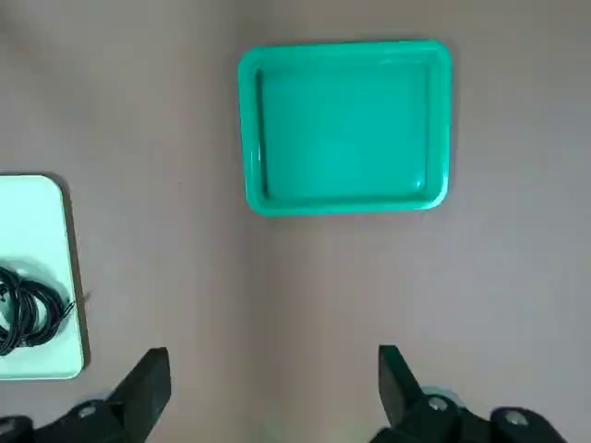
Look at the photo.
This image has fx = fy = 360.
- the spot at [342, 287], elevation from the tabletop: 0 cm
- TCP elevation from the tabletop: 47 cm
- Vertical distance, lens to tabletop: 61 cm
